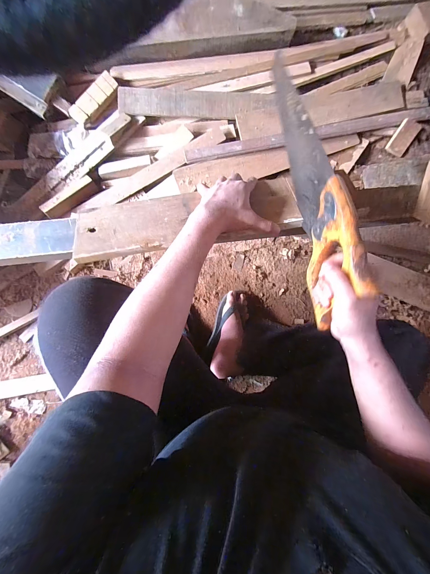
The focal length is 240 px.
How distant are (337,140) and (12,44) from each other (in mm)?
997

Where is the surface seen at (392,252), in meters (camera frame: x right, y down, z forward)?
(0.564, -0.110, 0.763)

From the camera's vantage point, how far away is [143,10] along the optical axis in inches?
28.00

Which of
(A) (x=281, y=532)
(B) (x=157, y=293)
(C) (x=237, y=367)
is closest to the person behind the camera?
(A) (x=281, y=532)

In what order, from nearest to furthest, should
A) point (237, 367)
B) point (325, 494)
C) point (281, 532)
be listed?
1. point (281, 532)
2. point (325, 494)
3. point (237, 367)

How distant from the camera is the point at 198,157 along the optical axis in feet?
2.471

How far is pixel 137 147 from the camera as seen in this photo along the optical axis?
0.785 metres

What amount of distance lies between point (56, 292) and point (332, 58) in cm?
109.1

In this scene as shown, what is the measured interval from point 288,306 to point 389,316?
0.320m

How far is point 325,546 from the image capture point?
6.59 inches

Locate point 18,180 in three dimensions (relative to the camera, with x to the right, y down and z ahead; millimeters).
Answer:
(-623, -337, 761)

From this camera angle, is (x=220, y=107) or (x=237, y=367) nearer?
(x=237, y=367)

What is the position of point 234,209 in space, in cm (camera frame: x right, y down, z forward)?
(3.0, -12.3, 38.4)

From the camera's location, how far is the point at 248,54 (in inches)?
31.43

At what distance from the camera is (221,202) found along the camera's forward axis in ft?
1.251

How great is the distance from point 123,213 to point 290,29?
33.13 inches

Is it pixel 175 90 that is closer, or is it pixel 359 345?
pixel 359 345

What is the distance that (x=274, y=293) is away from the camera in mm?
755

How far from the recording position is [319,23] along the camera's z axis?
0.836m

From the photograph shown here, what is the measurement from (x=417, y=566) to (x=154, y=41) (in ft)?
3.778

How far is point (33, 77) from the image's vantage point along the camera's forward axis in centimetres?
71.6

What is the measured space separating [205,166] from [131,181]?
24.3cm

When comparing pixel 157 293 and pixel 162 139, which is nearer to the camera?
pixel 157 293
